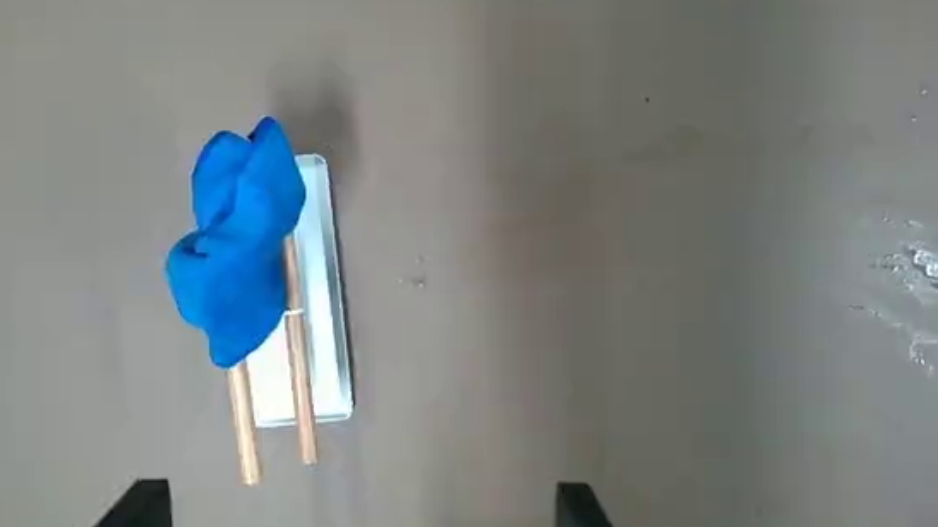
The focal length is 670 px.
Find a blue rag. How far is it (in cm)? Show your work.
Location: (225, 275)
Edges: (212, 361), (253, 133)
Span in the image = sqrt((253 - 212)**2 + (361 - 133)**2) = 232 px
Real span ~ 16.1 cm
Distance = focal length * real span / span in the image = 670 * 16.1 / 232 = 46.5 cm
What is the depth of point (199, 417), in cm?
62.0
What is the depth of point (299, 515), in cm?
63.0
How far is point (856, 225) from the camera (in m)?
0.589
